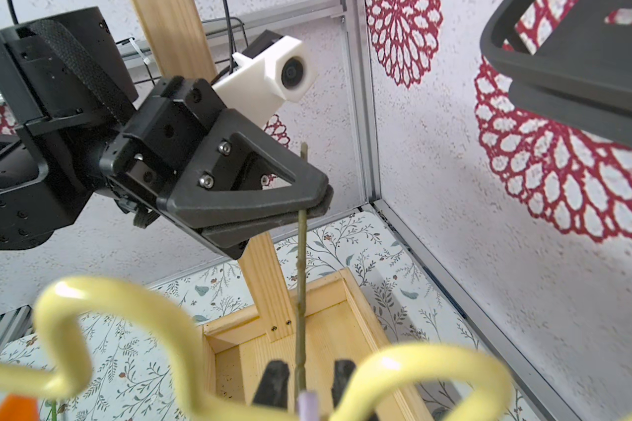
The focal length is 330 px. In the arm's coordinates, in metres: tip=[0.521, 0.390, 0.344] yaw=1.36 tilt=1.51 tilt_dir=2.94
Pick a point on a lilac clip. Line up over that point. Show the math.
Lilac clip: at (308, 415)
Going straight down, the gripper lands: below the picture
Offset right in the picture: about 0.002 m
Offset up in the picture: about -0.020 m (as if seen from straight overhead; perspective puts the point's pixel above the landing spot)
Picture right, in the arm's axes = (cos(yaw), sin(yaw)) = (cos(1.36), sin(1.36)) = (0.209, 0.978)
Picture up, in the arm's axes = (-sin(yaw), cos(yaw)) = (-0.978, 0.209)
Move = offset right * picture right + offset up * picture up = 0.002 * (0.209, 0.978) + (-0.020) * (-0.978, 0.209) = (0.020, -0.002) m
Goal = tip + move = (0.521, 0.390) + (0.020, -0.002) = (0.541, 0.388) m
Distance to move = sqrt(0.020^2 + (-0.002)^2) = 0.02010 m
Lined up before the move (within 0.02 m)? 0.02010 >= 0.02, so no
